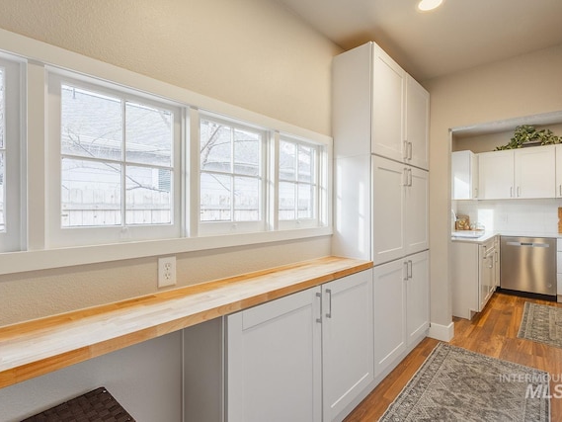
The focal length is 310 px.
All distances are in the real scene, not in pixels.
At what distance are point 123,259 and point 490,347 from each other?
10.3 feet

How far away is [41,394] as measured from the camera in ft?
3.42

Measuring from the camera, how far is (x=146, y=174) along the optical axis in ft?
4.56

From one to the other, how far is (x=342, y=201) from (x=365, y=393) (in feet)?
4.36

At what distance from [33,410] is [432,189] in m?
3.15

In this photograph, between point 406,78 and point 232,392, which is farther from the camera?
point 406,78

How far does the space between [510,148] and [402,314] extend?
12.0 ft

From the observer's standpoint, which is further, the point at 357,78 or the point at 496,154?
the point at 496,154

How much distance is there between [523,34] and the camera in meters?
2.28

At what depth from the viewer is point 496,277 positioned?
4.40 meters

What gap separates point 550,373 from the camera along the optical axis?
7.76 feet

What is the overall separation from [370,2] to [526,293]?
4539 millimetres

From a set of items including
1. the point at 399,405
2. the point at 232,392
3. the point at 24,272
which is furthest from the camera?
the point at 399,405

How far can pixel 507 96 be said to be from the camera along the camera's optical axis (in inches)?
105

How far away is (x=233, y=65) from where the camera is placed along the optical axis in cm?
167

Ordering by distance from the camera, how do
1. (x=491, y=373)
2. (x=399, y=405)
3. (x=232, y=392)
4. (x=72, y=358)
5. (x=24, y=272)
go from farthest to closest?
(x=491, y=373) → (x=399, y=405) → (x=232, y=392) → (x=24, y=272) → (x=72, y=358)

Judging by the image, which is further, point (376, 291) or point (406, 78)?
point (406, 78)

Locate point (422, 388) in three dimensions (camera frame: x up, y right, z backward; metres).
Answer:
(-1.24, 0.98, -2.15)

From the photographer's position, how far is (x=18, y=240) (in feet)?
3.40

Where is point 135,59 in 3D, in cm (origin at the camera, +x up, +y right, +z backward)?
(63, -61, -129)

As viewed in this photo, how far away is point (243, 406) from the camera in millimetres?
1241

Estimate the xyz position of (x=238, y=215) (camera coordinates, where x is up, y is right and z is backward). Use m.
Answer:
(-0.03, -0.25, -1.78)

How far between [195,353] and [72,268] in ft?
1.98
